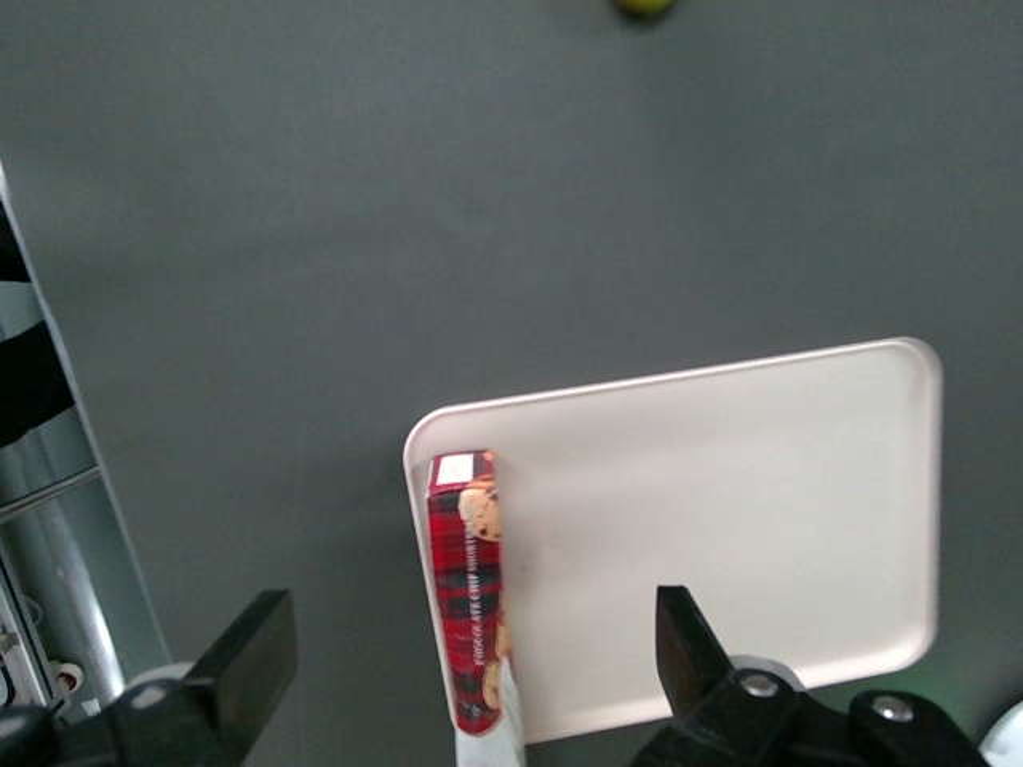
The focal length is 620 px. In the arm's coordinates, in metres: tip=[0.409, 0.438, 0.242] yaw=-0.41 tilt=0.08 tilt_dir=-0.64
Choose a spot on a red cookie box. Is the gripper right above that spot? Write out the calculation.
Red cookie box: pixel (467, 585)
Where the gripper would land: (464, 402)
Offset right in the picture: about -0.002 m
Offset up in the picture: about -0.089 m
Picture right, in the arm's axes = (cos(yaw), sin(yaw)) = (cos(-0.41), sin(-0.41)) = (0.917, -0.399)
Picture up, in the arm's axes = (-sin(yaw), cos(yaw)) = (0.399, 0.917)
Move = offset right * picture right + offset up * picture up = -0.002 * (0.917, -0.399) + (-0.089) * (0.399, 0.917) = (-0.037, -0.081) m
Goal = tip + move = (0.409, 0.438) + (-0.037, -0.081) = (0.372, 0.357) m
Length of the move = sqrt((-0.037)^2 + (-0.081)^2) = 0.089 m
Lined up (within 0.02 m)? 0.089 >= 0.02, so no
